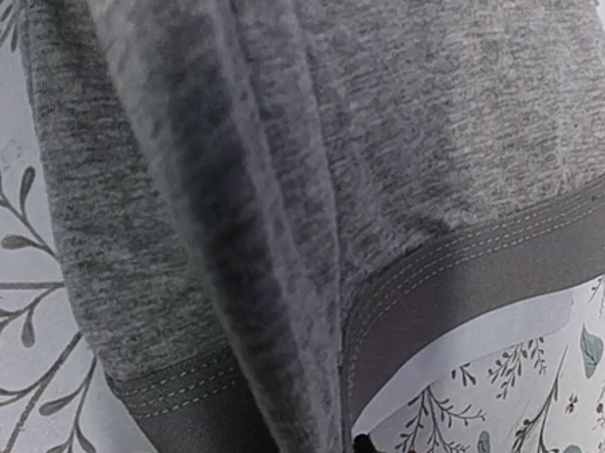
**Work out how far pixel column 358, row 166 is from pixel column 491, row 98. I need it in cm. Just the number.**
4

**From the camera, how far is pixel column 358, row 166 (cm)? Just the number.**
9

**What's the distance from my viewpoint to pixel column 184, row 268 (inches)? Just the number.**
3

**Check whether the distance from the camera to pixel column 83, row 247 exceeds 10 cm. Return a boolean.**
false

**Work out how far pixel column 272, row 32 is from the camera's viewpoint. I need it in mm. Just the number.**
73

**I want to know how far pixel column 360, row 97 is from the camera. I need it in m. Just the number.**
0.09

